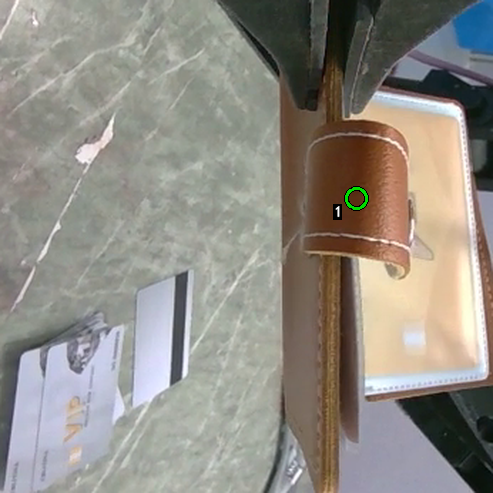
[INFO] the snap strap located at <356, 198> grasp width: 19mm
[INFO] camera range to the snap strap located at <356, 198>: 108mm
